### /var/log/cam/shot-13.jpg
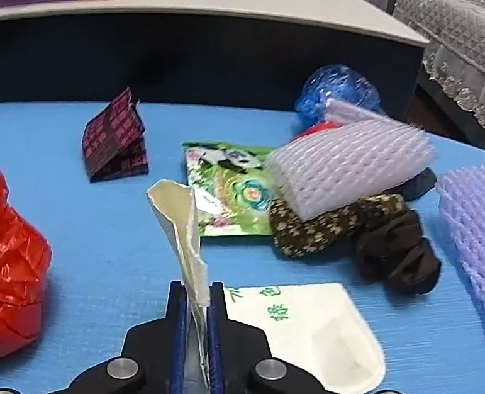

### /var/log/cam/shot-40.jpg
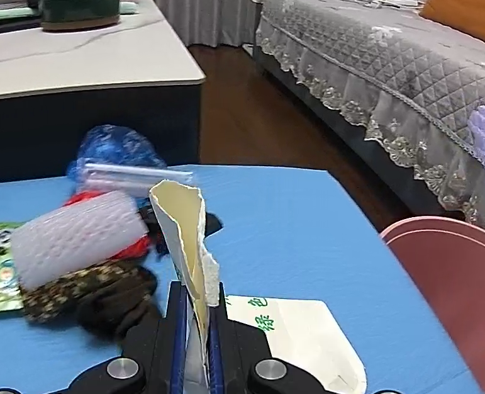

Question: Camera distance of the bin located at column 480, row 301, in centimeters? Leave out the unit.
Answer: 42.6

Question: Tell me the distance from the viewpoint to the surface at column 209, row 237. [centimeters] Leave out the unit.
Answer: 31.8

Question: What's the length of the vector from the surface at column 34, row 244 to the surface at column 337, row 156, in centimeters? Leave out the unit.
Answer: 102.7

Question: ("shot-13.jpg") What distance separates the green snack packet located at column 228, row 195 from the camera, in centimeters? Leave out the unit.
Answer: 23.8

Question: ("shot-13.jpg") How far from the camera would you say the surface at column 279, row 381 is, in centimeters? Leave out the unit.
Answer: 7.2

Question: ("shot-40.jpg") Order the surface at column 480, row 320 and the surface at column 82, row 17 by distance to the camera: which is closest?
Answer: surface at column 480, row 320

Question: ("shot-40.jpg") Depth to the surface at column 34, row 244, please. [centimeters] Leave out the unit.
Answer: 20.7

